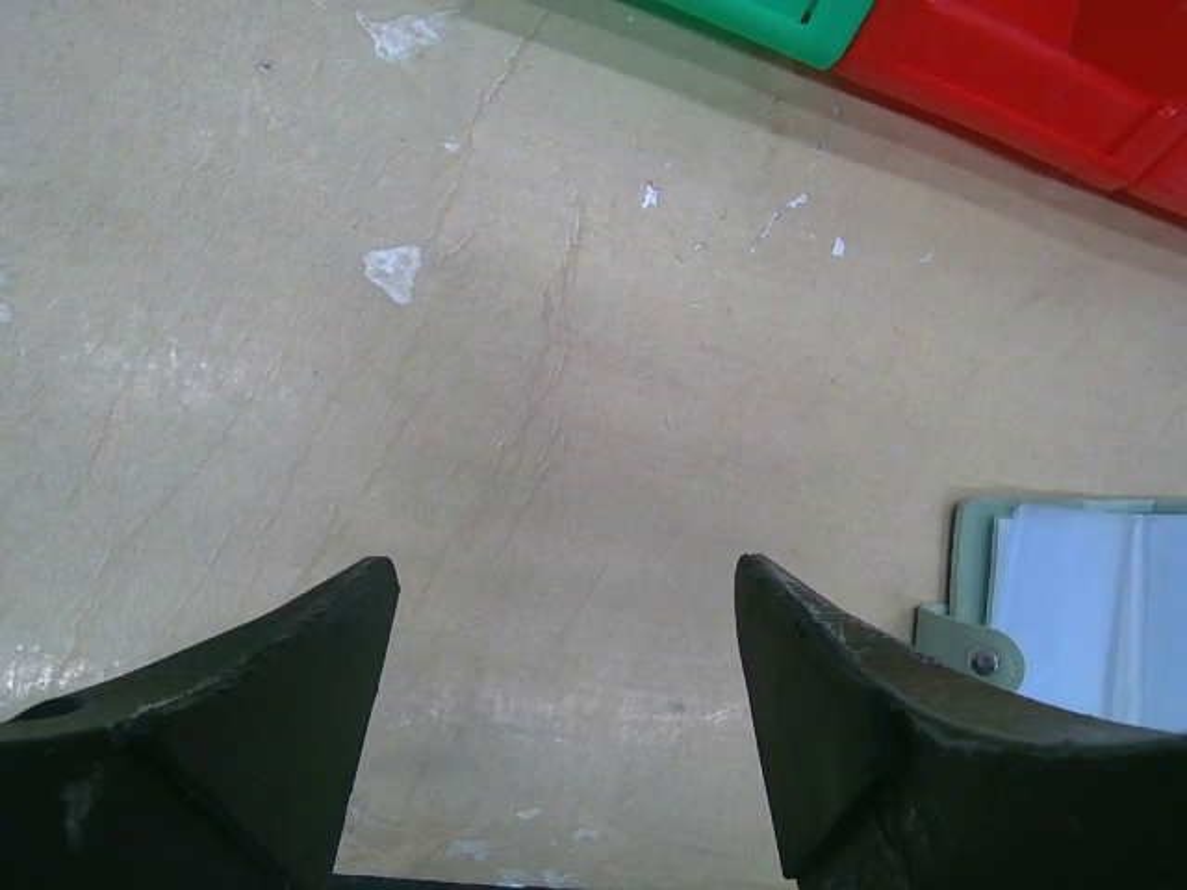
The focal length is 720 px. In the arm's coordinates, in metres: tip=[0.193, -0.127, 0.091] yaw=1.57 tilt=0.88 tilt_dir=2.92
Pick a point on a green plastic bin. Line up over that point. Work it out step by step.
Green plastic bin: at (813, 32)
Spot straight below the gripper: (506, 536)
Error right in the picture ≈ 0.085 m
Error up in the picture ≈ 0.152 m
Picture right, in the arm's axes = (cos(yaw), sin(yaw)) = (cos(1.57), sin(1.57)) = (0.001, 1.000)
Picture up, in the arm's axes = (-sin(yaw), cos(yaw)) = (-1.000, 0.001)
Move = error right × picture right + error up × picture up = 0.085 × (0.001, 1.000) + 0.152 × (-1.000, 0.001) = (-0.152, 0.085) m
New position = tip + move = (0.193, -0.127) + (-0.152, 0.085) = (0.041, -0.042) m
Distance to move = √((-0.152)² + 0.085²) = 0.174 m
Lined up before the move (within 0.02 m)? 0.174 ≥ 0.02, so no
